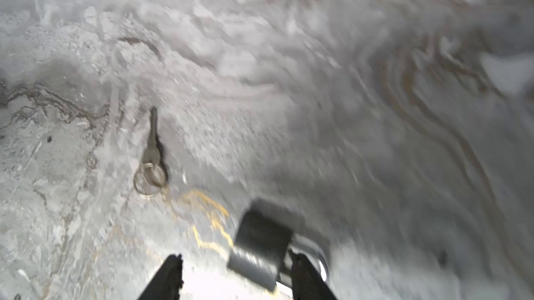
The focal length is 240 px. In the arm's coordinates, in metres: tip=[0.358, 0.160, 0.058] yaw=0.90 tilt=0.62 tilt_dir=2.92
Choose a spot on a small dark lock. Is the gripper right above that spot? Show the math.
Small dark lock: at (261, 238)
Spot straight below the gripper: (254, 234)
Error right in the picture ≈ 0.003 m
Error up in the picture ≈ -0.001 m
Picture right, in the arm's axes = (cos(yaw), sin(yaw)) = (cos(0.90), sin(0.90)) = (0.622, 0.783)
Picture up, in the arm's axes = (-sin(yaw), cos(yaw)) = (-0.783, 0.622)
Move = error right × picture right + error up × picture up = 0.003 × (0.622, 0.783) + (-0.001) × (-0.783, 0.622) = (0.003, 0.002) m
New position = tip + move = (0.358, 0.160) + (0.003, 0.002) = (0.361, 0.162) m
Length of the move = √(0.003² + 0.002²) = 0.004 m
Lined up (within 0.02 m)? 0.004 < 0.02, so yes
